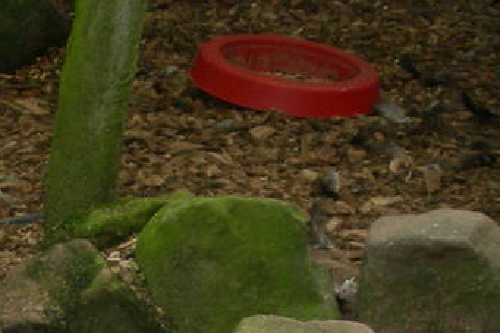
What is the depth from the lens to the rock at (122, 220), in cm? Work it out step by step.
Edges: (77, 238), (184, 193)
Real size across the view ≈ 11.4 cm
Size in the image = √((184 − 77)² + (238 − 193)²) = 116 px
Focal length ≈ 5450 px
Depth = focal length × real size / size in the image = 5450 × 11.4 / 116 = 535.6 cm
